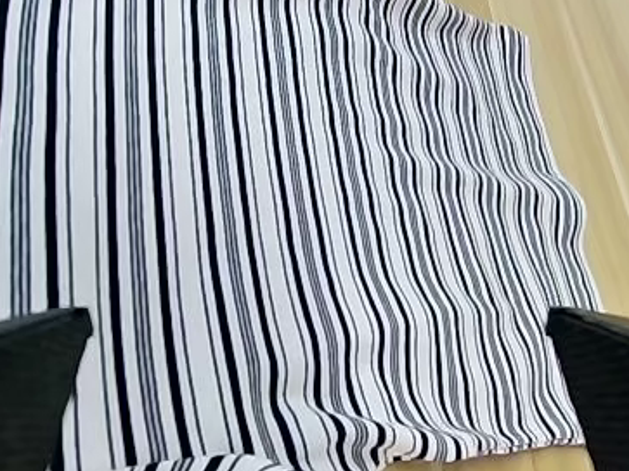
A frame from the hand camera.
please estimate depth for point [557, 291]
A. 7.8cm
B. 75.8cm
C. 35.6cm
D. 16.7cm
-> C
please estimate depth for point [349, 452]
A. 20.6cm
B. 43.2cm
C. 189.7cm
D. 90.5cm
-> A
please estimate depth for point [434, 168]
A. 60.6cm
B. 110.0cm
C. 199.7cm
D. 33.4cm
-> D
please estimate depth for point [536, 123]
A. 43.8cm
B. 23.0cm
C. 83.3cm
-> A
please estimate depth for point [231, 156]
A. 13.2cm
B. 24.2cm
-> B
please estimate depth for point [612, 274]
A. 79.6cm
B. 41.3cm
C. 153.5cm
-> B
